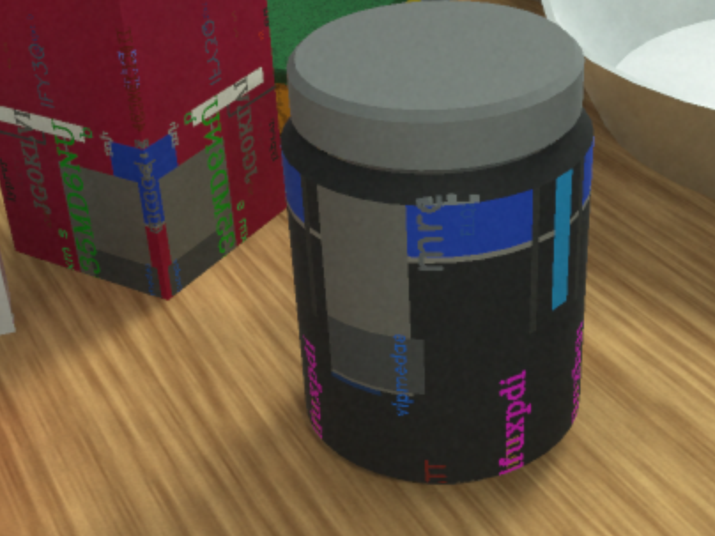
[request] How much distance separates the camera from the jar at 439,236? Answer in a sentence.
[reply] It's roughly 27 cm from the lens.
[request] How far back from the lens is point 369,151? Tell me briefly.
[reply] Depth: 27 cm.
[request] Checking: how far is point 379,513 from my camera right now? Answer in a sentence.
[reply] Its depth is about 31 cm.
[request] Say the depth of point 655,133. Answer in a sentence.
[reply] The depth is 42 cm.
